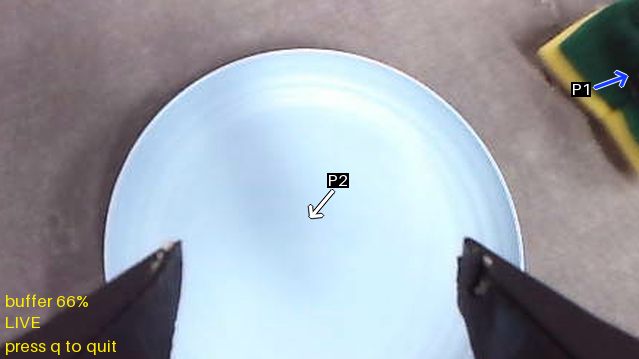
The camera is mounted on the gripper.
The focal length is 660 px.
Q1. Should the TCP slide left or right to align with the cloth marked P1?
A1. right

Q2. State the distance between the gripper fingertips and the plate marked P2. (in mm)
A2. About 210 mm.

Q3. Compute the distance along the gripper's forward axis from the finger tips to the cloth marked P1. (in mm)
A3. Estimated 254 mm.

